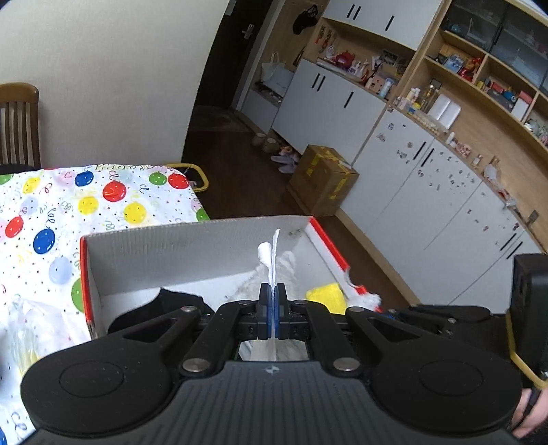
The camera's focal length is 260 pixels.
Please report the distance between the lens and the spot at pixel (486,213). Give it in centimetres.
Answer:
110.0 cm, roughly.
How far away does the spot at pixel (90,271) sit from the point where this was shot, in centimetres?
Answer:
The camera is 20.1 cm from the spot at pixel (90,271).
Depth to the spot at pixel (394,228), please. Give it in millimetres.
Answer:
Estimated at 1606 mm.
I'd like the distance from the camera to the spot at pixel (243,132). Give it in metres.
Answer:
I'd say 2.522 m.
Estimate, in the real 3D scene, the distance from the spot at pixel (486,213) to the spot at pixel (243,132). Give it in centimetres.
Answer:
approx 228.0 cm
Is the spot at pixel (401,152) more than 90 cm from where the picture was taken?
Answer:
Yes
